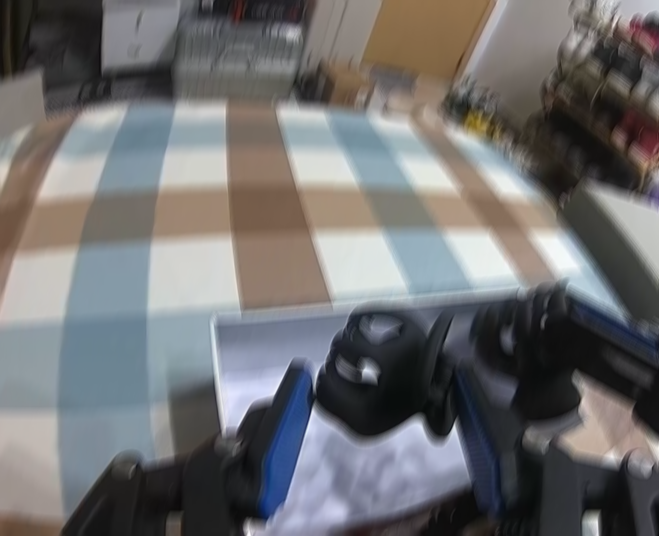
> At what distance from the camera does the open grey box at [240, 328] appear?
approx. 16.4 cm
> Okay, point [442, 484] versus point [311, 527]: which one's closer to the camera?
point [311, 527]
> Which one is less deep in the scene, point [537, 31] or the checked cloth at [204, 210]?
the checked cloth at [204, 210]
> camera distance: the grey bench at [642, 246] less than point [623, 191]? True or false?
true
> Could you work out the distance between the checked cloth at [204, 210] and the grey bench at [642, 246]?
approx. 52.9 cm
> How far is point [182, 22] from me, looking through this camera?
approx. 102.3 cm
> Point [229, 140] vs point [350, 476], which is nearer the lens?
point [350, 476]
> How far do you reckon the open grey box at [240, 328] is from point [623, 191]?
approx. 157.8 cm
